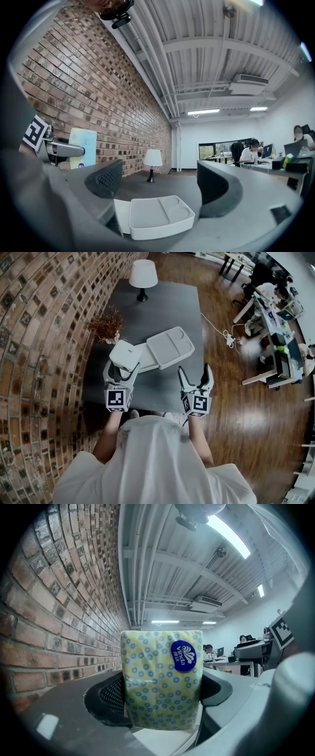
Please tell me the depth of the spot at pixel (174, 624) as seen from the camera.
12.6 ft

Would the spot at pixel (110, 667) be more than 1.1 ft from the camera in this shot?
yes

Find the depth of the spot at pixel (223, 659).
3.8 ft

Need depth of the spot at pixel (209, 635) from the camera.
14.4 ft

